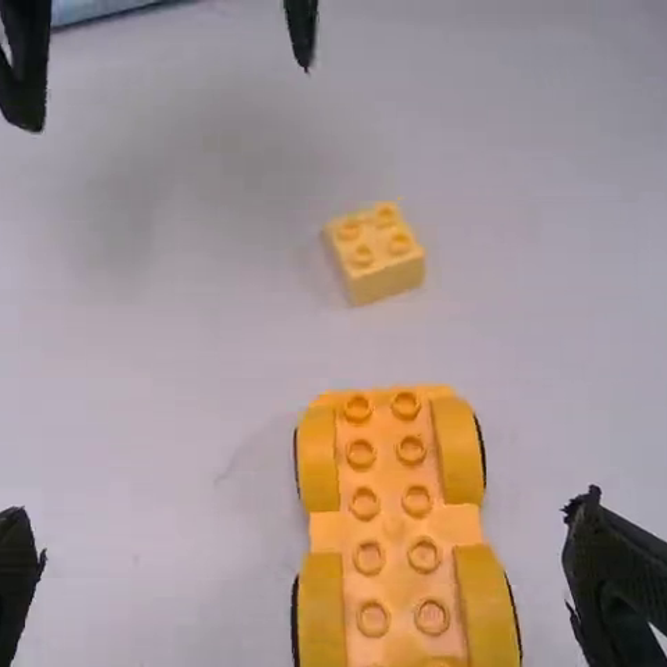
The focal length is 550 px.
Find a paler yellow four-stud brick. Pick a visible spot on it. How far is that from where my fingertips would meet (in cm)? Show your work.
Where the fingertips would meet: pixel (301, 535), depth: about 9.5 cm
Paler yellow four-stud brick: pixel (380, 257), depth: about 22.3 cm
Ahead = object depth - fingertip depth = 22.3 - 9.5 = 12.8 cm
Right of the fingertips: about 3.3 cm
Down from the fingertips: about -6.8 cm
Straight-line distance = sqrt(ahead^2 + right^2 + down^2) = sqrt(12.8^2 + 3.3^2 + (-6.8)^2) = 14.9 cm
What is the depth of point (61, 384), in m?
0.235
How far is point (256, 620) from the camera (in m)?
0.171
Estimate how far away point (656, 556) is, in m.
0.072
